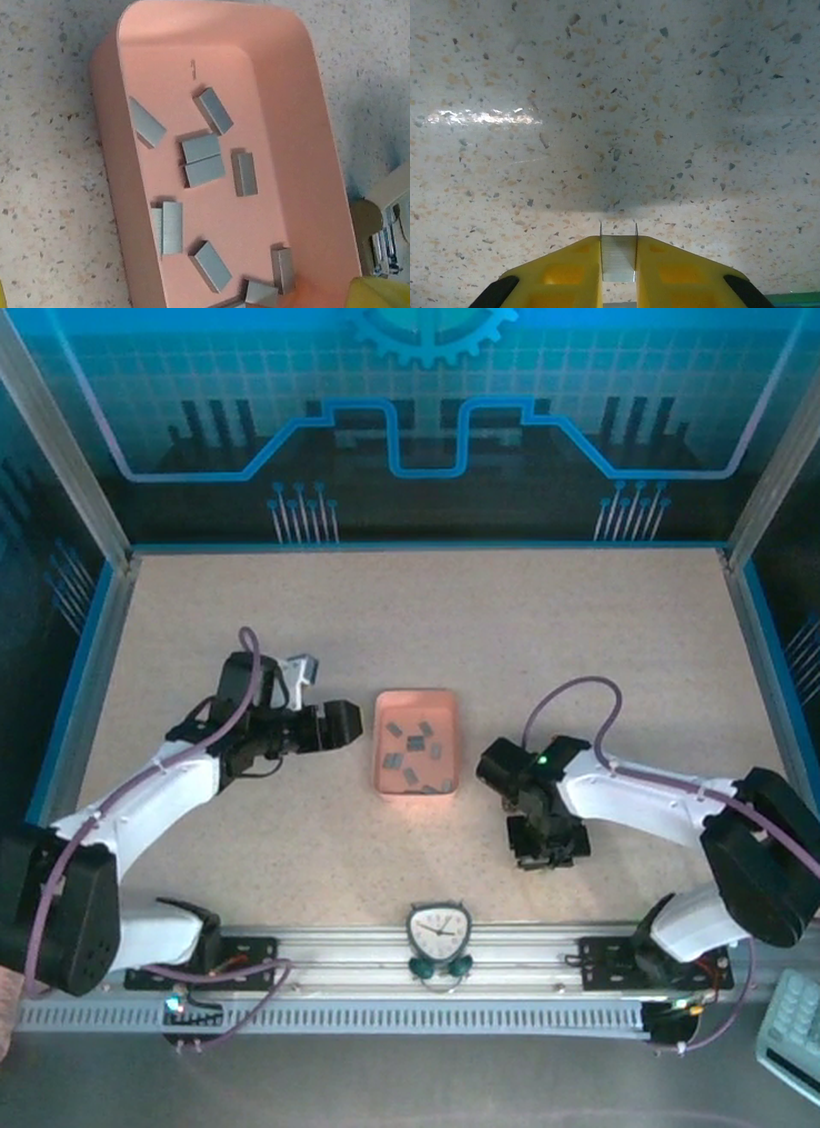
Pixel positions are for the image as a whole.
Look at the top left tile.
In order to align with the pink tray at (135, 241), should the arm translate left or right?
left
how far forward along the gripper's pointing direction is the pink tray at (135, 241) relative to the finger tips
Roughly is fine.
~83 mm
